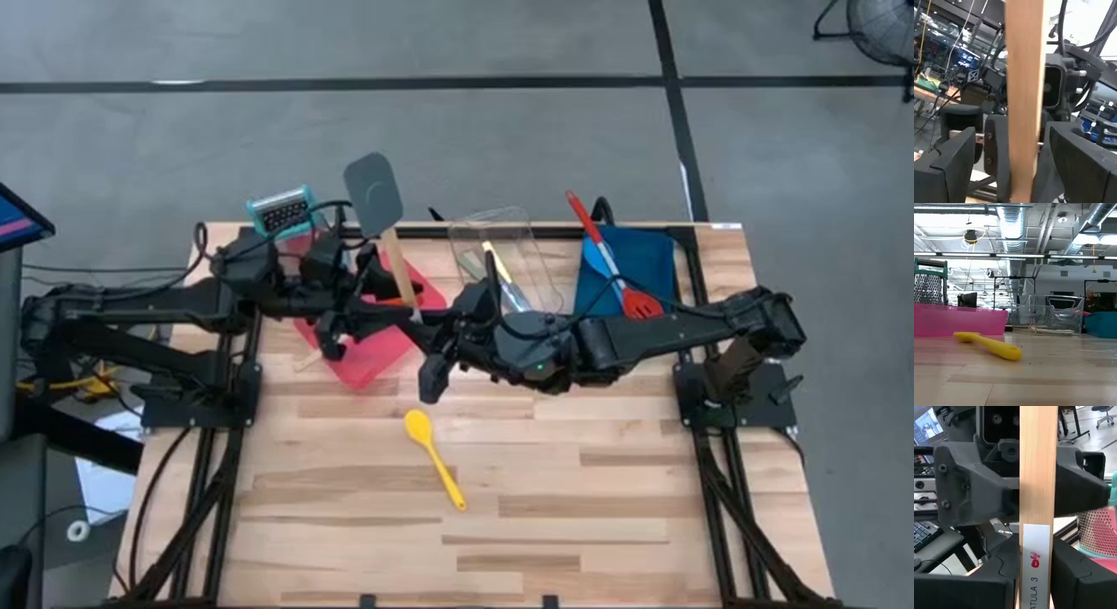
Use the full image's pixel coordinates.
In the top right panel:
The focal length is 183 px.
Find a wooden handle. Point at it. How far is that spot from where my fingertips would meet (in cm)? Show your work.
Where the fingertips would meet: at (1015, 135), depth: about 11.0 cm
Wooden handle: at (1025, 141), depth: about 10.2 cm
Ahead = object depth - fingertip depth = 10.2 - 11.0 = -0.8 cm
Right of the fingertips: about 0.5 cm
Down from the fingertips: about 0.2 cm
Straight-line distance = sqrt(ahead^2 + right^2 + down^2) = sqrt((-0.8)^2 + 0.5^2 + 0.2^2) = 1.0 cm
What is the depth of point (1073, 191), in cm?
8.1
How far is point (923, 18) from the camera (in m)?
4.237
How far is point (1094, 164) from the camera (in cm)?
6.6
